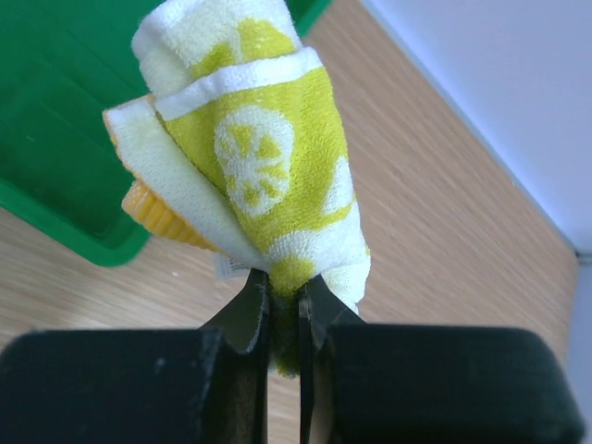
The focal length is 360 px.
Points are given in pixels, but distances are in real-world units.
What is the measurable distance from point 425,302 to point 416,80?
12.29 inches

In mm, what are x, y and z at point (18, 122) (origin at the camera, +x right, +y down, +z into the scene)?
(-196, -71, 252)

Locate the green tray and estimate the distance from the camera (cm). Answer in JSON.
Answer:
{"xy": [55, 121], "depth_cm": 26.5}

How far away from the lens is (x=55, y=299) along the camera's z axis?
26.1 centimetres

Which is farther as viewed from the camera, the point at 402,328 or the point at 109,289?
the point at 109,289

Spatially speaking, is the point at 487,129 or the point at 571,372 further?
the point at 571,372

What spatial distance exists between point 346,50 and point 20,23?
321mm

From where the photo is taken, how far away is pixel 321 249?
0.114 meters

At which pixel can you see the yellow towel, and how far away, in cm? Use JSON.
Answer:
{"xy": [264, 157], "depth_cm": 10.5}

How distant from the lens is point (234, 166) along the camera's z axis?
106 mm

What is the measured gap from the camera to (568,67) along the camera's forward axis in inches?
17.76

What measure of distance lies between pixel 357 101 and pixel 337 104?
0.112 feet

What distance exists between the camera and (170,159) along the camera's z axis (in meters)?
0.113

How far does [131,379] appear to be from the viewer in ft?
0.101

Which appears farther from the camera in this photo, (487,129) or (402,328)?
(487,129)

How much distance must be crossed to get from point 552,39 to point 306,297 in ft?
1.659

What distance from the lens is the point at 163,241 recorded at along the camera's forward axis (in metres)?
0.307

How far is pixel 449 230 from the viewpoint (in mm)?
536

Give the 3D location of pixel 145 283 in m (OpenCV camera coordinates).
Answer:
(-0.124, 0.049, 0.297)
